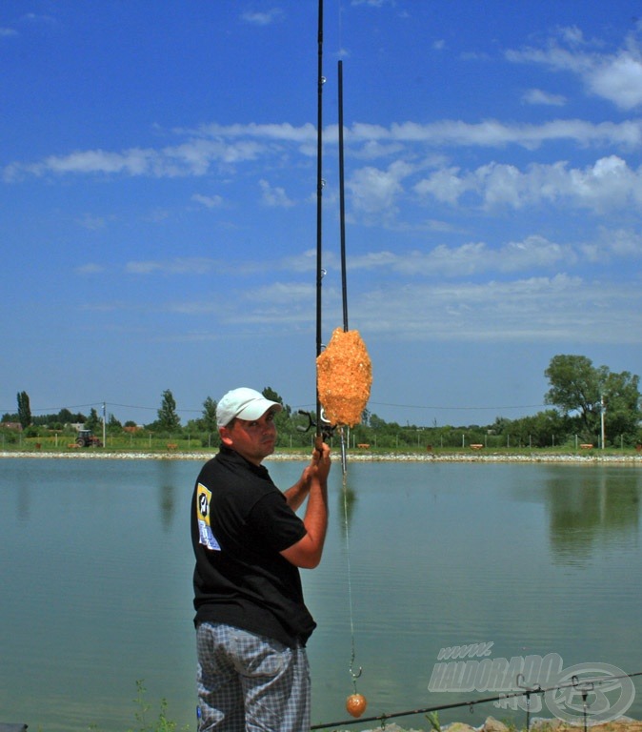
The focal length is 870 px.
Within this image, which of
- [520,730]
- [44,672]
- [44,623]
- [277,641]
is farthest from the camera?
[44,623]

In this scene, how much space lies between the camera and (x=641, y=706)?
7180 mm

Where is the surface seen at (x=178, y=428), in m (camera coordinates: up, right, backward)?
(-5.59, -12.75, -77.81)

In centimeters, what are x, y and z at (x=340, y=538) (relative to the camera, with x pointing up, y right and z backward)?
(-356, 40, -1788)

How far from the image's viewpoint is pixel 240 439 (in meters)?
3.06

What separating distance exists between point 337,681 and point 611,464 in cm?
5636

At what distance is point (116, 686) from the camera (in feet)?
26.5

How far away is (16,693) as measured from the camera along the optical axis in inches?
312

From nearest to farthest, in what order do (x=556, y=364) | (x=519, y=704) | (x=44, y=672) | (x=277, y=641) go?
(x=277, y=641) < (x=519, y=704) < (x=44, y=672) < (x=556, y=364)

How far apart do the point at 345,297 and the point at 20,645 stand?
728 centimetres

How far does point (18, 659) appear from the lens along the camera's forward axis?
899 cm

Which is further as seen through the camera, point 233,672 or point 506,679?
point 506,679

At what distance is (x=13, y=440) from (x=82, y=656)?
71.0 metres

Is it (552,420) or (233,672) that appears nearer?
(233,672)

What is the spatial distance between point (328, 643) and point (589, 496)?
76.7ft

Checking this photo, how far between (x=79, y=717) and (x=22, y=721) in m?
0.45

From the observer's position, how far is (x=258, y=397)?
3.10 meters

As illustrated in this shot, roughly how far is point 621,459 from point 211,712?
6567 cm

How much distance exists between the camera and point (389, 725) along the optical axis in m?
6.25

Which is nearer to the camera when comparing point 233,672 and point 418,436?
point 233,672

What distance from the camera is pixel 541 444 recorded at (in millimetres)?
75250

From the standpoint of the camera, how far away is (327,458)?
318cm

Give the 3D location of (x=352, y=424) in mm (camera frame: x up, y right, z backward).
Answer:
(-233, 127, -3459)
